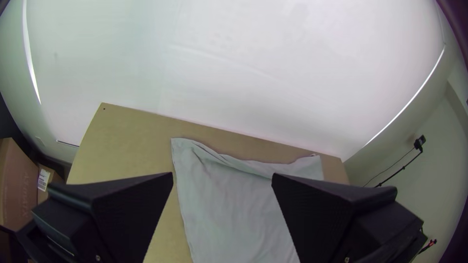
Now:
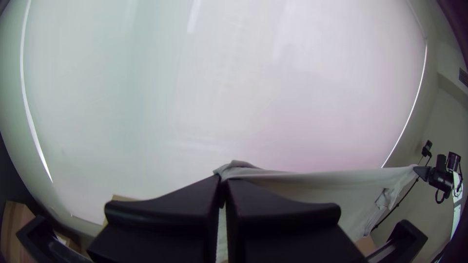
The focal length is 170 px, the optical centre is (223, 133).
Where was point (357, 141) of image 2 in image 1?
[355, 86]
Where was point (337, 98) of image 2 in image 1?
[343, 30]
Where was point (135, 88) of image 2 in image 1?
out of view
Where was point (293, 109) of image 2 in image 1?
[298, 23]
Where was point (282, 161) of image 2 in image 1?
[278, 76]
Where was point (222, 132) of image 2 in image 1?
[221, 27]
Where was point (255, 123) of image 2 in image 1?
[257, 25]
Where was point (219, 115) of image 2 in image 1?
[221, 10]
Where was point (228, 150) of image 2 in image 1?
[224, 49]
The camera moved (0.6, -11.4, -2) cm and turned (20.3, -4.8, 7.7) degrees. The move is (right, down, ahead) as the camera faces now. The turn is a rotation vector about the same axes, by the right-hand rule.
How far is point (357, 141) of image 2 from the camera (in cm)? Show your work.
In image 1: (355, 86)
Lens distortion: too large to triangulate
Estimated depth ≈ 51.1 cm
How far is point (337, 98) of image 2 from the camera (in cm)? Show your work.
In image 1: (343, 30)
Lens distortion: too large to triangulate
Estimated depth ≈ 41.1 cm
